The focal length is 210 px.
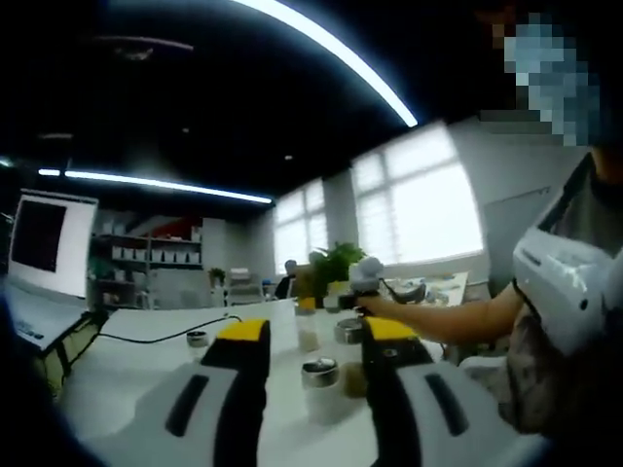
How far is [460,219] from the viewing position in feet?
6.442

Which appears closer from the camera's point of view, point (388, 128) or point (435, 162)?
point (435, 162)

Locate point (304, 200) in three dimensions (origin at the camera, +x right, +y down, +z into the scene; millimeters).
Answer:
(-257, -600, 4068)

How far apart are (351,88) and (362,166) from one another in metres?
1.317

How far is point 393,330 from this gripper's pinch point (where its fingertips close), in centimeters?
5.4

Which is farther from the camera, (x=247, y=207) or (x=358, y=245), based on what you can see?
(x=247, y=207)

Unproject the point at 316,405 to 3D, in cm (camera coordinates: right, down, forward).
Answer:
(0.0, 20.3, 17.2)

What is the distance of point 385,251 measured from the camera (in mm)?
2676

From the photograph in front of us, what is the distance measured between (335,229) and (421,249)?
1.493 m

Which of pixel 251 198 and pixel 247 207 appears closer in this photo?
pixel 251 198

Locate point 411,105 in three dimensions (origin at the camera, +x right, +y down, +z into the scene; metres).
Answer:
(1.300, -1.725, 2.198)

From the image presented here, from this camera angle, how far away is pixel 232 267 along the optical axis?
16.488 ft

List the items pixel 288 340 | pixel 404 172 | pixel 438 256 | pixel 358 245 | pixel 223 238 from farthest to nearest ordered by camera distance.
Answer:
pixel 223 238, pixel 358 245, pixel 404 172, pixel 438 256, pixel 288 340

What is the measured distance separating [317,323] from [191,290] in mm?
1144

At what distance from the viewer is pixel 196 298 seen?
131.1 centimetres

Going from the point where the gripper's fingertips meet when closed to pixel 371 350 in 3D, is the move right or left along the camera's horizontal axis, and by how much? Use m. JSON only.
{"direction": "right", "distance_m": 0.029}

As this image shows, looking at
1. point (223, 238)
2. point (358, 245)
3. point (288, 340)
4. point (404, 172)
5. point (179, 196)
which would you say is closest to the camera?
point (288, 340)

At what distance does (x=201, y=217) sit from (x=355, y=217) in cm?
414.5

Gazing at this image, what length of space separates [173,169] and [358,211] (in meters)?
3.521

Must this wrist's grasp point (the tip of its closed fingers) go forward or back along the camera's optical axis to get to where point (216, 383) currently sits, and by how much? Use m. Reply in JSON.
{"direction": "back", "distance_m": 0.074}

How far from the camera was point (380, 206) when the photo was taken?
110.62 inches

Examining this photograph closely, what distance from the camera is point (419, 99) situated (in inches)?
81.64

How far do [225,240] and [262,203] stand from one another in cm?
144.1

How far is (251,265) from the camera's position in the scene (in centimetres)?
545.8

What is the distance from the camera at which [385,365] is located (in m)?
0.065

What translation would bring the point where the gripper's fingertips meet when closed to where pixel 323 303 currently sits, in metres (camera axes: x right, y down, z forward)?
(0.017, 0.108, 0.301)

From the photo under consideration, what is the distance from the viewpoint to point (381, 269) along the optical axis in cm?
41.8
